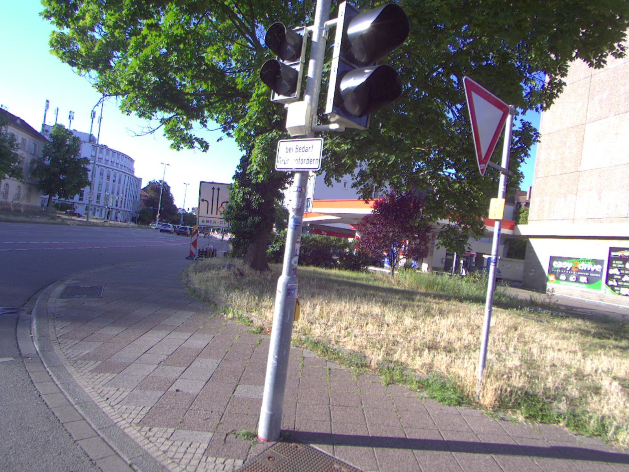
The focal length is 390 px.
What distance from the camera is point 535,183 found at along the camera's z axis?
2607 cm

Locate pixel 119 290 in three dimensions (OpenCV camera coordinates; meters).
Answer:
(-3.94, 1.05, 7.82)

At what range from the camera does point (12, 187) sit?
202ft

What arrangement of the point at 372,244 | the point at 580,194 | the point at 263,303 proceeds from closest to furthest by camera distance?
1. the point at 263,303
2. the point at 372,244
3. the point at 580,194

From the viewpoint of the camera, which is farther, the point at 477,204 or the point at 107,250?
the point at 107,250

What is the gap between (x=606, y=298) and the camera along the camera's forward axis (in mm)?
20641

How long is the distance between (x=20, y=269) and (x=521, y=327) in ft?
37.7

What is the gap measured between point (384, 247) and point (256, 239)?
5911mm

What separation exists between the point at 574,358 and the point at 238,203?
8.79 meters

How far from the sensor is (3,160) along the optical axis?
44665mm

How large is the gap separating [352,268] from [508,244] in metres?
71.1

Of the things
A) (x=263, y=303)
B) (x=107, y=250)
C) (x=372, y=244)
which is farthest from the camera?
(x=107, y=250)

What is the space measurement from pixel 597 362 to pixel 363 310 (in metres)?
3.75

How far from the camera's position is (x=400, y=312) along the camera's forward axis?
7726 millimetres

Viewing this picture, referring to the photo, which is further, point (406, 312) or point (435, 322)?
point (406, 312)

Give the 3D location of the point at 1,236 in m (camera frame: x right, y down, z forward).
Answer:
(-13.00, 0.04, 16.15)

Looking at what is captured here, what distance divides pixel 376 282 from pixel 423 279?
5.32ft

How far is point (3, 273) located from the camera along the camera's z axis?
8556 mm

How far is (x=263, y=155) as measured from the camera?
7.68 meters

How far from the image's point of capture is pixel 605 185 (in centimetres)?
2149

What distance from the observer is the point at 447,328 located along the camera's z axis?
270 inches

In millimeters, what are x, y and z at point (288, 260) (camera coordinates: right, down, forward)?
(-1225, 1114, 18182)

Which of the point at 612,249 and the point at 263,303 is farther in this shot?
the point at 612,249
